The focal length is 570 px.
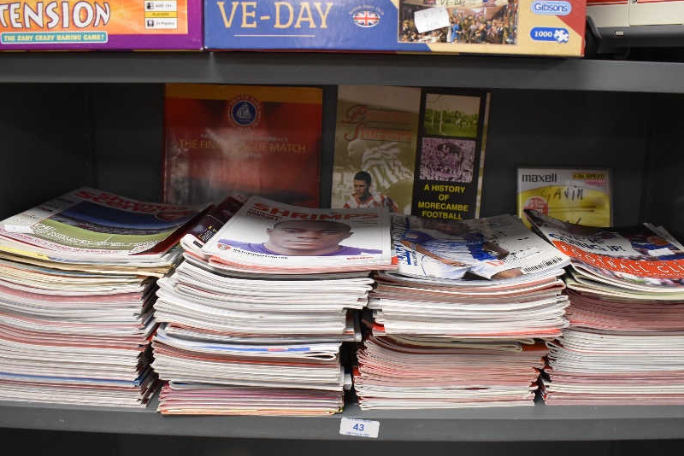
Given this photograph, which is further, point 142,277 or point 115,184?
point 115,184

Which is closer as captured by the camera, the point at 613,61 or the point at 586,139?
the point at 613,61

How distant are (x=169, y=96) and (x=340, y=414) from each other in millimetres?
701

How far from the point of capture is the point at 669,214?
109 cm

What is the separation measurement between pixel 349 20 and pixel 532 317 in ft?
1.56

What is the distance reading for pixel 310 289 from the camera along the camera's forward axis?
787 mm

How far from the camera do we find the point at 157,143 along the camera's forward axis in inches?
46.2

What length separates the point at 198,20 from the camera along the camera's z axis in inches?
28.2

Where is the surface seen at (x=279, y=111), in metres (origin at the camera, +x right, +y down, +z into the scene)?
(-0.12, -0.23, 1.13)

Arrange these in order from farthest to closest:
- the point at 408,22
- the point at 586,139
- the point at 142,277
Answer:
the point at 586,139, the point at 142,277, the point at 408,22

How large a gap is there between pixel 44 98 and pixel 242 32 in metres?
0.53

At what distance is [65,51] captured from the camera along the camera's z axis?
756 millimetres

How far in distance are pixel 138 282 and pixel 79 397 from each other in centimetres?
21

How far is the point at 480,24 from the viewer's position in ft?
2.30

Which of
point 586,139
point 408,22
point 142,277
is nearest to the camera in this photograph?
point 408,22

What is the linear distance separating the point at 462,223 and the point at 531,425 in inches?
15.3

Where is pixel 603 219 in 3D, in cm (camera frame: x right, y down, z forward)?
(54, -2, 115)

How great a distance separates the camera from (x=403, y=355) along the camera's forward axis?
0.84 m

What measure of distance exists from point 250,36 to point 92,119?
1.99 feet

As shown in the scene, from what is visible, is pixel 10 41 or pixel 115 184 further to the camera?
pixel 115 184

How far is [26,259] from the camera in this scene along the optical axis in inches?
32.9

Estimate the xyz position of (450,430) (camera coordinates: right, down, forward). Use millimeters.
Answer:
(159, 297, 834)

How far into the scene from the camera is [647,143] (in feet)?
3.76
